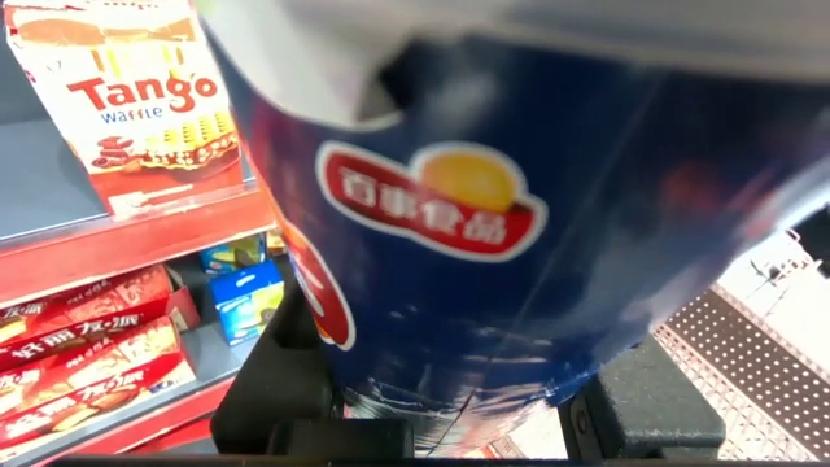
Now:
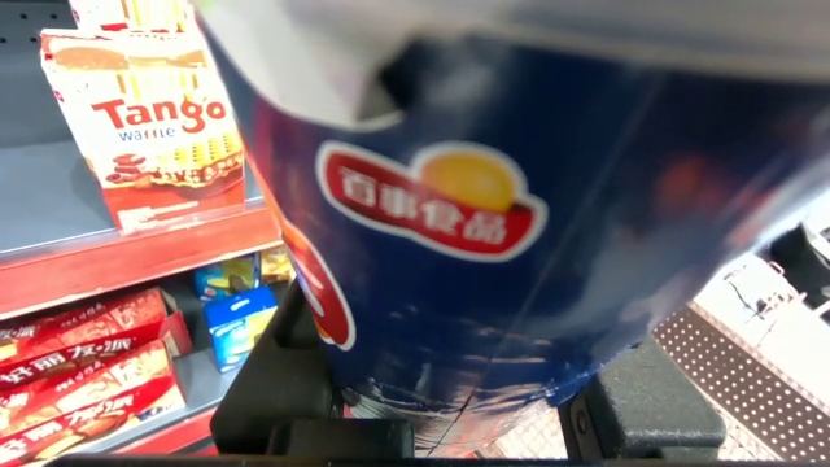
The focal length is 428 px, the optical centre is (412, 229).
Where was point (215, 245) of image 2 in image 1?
[214, 229]
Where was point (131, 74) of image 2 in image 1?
[108, 49]
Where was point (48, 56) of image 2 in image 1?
[13, 31]
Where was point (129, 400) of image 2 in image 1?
[139, 375]
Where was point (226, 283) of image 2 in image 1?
[231, 257]
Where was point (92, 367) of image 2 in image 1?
[101, 344]
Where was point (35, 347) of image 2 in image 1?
[44, 323]
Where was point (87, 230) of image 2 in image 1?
[78, 216]
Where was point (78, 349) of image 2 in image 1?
[86, 325]
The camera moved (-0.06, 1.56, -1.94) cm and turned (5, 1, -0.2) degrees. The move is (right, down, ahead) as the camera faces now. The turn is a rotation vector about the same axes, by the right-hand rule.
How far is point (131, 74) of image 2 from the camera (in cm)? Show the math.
In image 1: (108, 49)
Lens distortion: small
With the camera's turn undone = (108, 49) rotated by (-5, -1, 0.2) degrees = (107, 89)
Shift in x = 107 - 131 = -24 px
Pixels from centre = 107 - 412 = -305 px
Depth = (focal length * move right - pixels from centre * move ahead) / shift = (428 * (-0.06) - (-305) * (-1.94)) / (-24) = (-25.68 - 591.7) / (-24) = -617.38 / (-24) = 25.7 cm
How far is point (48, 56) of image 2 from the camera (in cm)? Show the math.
In image 1: (13, 31)
Lens distortion: small
With the camera's turn undone = (13, 31) rotated by (-5, -1, 0.2) degrees = (14, 71)
Shift in x = 14 - 48 = -34 px
Pixels from centre = 14 - 412 = -398 px
Depth = (focal length * move right - pixels from centre * move ahead) / shift = (428 * (-0.06) - (-398) * (-1.94)) / (-34) = (-25.68 - 772.12) / (-34) = -797.8 / (-34) = 23.5 cm
